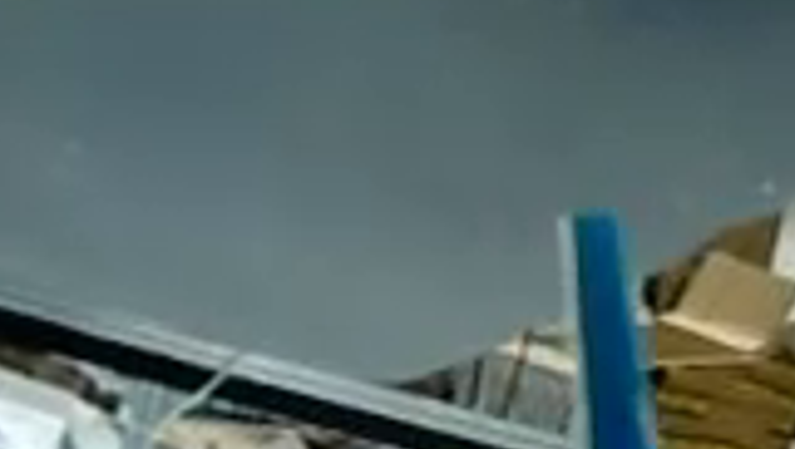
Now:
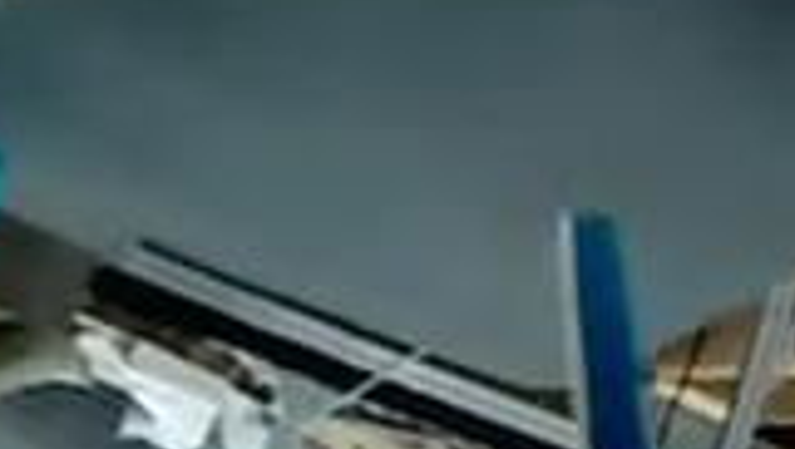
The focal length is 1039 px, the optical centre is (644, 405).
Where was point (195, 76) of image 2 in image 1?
[6, 121]
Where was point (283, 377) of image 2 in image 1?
[129, 384]
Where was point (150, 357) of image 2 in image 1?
out of view
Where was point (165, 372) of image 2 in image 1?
[10, 391]
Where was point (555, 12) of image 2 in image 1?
[386, 42]
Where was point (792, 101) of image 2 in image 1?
[649, 118]
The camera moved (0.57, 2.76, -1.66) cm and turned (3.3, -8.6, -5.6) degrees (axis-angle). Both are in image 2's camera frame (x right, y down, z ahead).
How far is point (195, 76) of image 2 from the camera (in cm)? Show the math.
Match in image 1: (6, 121)
Lens distortion: too large to triangulate
Depth ≈ 39.2 cm
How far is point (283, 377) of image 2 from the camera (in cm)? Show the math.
Match in image 1: (129, 384)
Lens distortion: too large to triangulate
Depth ≈ 144.5 cm
